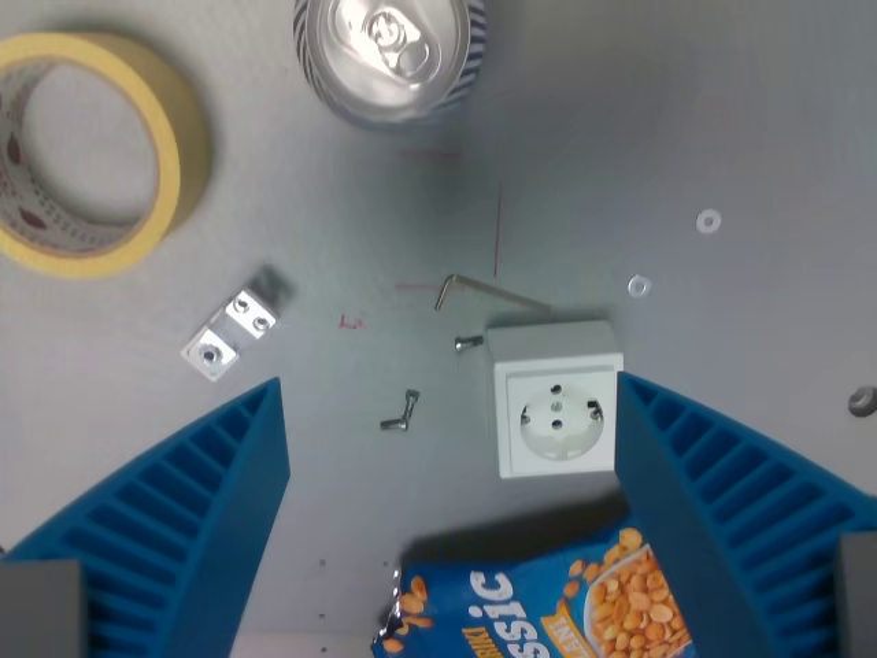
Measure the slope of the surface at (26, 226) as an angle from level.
About 89°
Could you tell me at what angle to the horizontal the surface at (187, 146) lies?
About 88°
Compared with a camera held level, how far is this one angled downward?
About 70°
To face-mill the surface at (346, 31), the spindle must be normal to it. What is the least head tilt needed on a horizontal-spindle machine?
About 83°
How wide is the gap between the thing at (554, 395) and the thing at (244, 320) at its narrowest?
About 0.10 m
